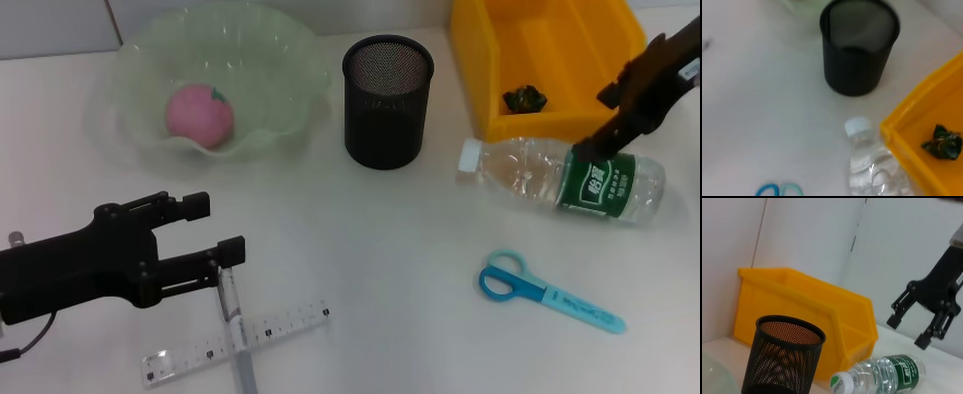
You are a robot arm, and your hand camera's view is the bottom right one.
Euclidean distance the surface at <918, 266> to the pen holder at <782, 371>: 57.1 cm.
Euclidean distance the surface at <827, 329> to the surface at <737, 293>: 17.0 cm.
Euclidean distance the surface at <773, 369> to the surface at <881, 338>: 45.8 cm.
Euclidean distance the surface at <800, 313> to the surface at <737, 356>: 11.9 cm.
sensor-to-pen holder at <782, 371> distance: 36.2 cm.
